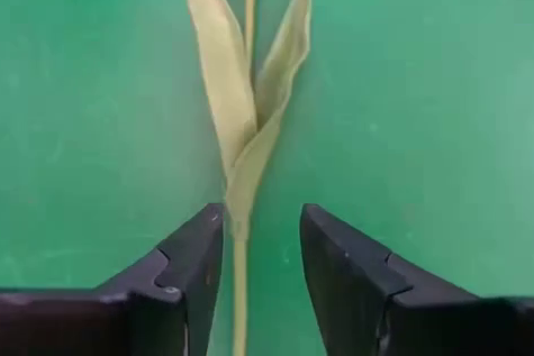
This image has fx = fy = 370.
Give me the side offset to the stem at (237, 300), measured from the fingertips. Left 7 millimetres.
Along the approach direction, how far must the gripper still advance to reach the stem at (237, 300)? 20 millimetres.
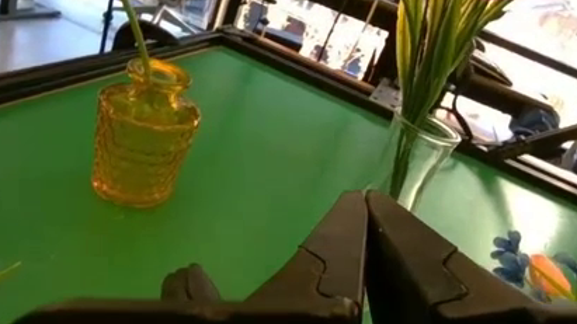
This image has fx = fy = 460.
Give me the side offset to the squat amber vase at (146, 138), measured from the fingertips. Left 129 millimetres.
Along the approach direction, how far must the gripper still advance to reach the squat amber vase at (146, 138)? 201 millimetres.
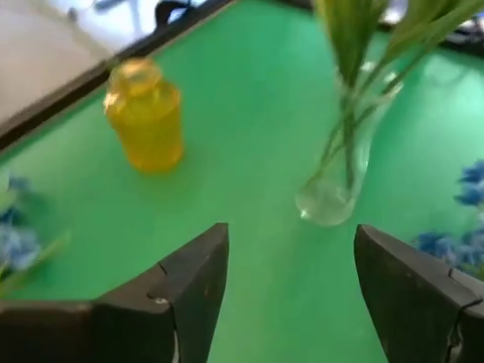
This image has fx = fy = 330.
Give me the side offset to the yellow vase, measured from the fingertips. Left 113 millimetres.
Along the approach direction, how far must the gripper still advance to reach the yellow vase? 212 millimetres.
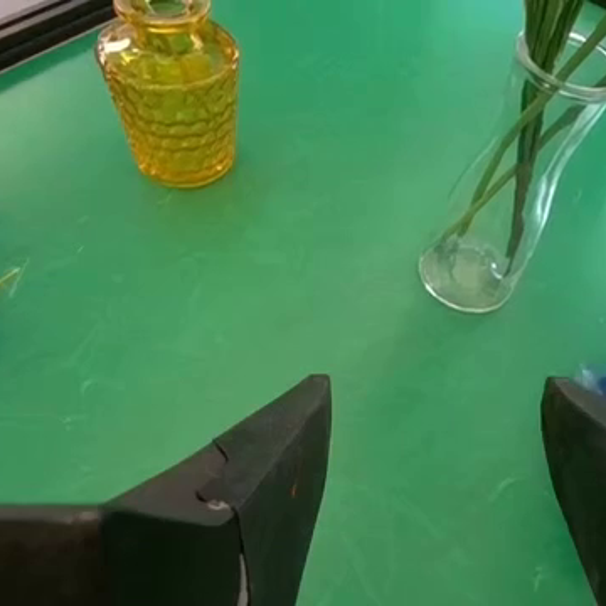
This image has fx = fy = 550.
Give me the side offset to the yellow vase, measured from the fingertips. Left 115 millimetres.
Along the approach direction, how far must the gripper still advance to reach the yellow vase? 206 millimetres.
